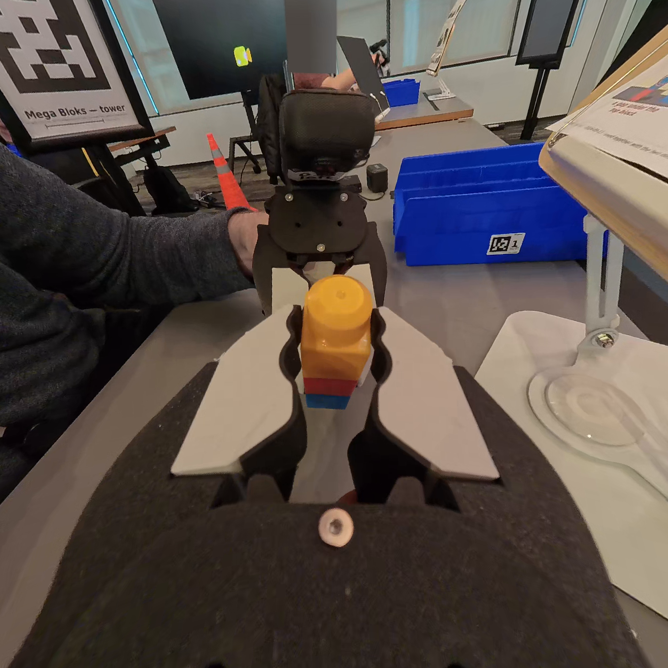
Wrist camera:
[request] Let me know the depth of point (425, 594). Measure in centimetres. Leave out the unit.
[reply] 4.2
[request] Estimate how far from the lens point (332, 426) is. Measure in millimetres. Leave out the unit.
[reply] 252
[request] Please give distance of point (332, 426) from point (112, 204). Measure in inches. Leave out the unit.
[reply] 76.0
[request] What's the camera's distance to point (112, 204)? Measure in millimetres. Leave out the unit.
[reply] 1531
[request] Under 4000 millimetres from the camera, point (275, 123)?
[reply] Yes
